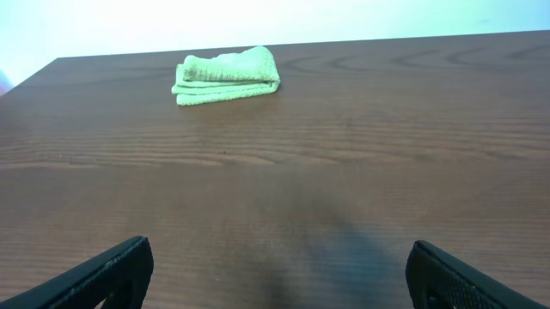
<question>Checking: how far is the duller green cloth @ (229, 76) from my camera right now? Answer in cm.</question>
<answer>43 centimetres</answer>
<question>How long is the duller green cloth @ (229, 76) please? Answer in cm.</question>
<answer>16 centimetres</answer>
